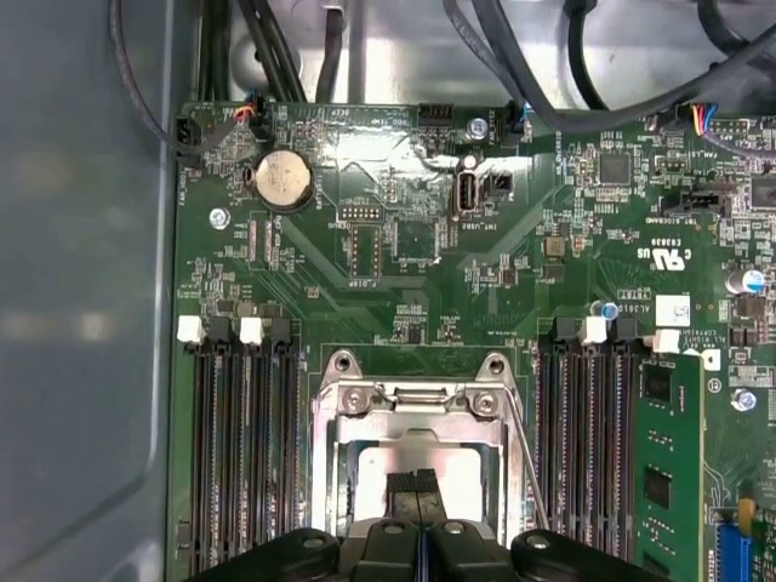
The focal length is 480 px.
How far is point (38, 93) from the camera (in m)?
0.108
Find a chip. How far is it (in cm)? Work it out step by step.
Location: (656, 481)
Edges: (657, 471), (657, 503)
Size in the image = 503 - 471 = 32 px
Actual size ≈ 1.1 cm
Depth = focal length · actual size / size in the image = 480 · 1.1 / 32 = 16.5 cm
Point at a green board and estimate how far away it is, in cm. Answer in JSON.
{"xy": [392, 275], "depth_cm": 17.7}
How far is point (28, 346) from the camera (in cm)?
10.7
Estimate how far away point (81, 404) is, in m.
0.127
